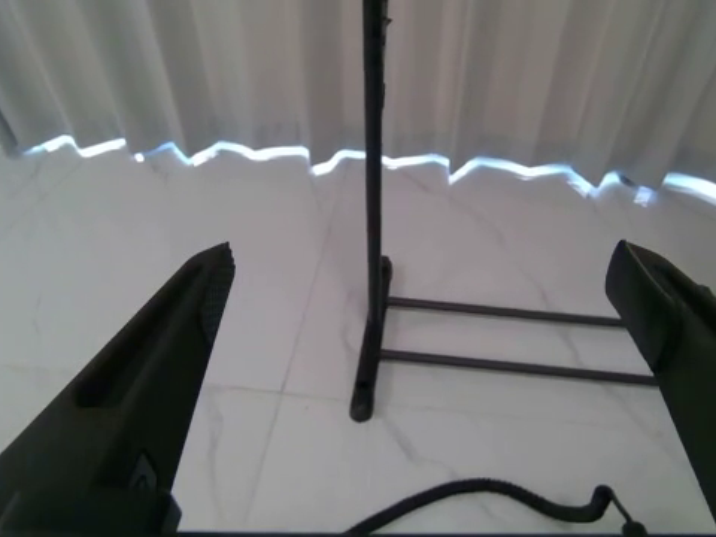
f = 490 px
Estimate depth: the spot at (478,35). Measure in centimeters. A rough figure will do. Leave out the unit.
122
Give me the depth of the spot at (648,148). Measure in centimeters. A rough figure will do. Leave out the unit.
133
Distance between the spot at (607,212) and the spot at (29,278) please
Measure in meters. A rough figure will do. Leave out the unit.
1.49
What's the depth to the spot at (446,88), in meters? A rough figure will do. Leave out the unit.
1.33
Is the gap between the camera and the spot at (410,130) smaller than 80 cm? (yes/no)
no
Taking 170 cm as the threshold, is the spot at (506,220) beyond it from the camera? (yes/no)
no
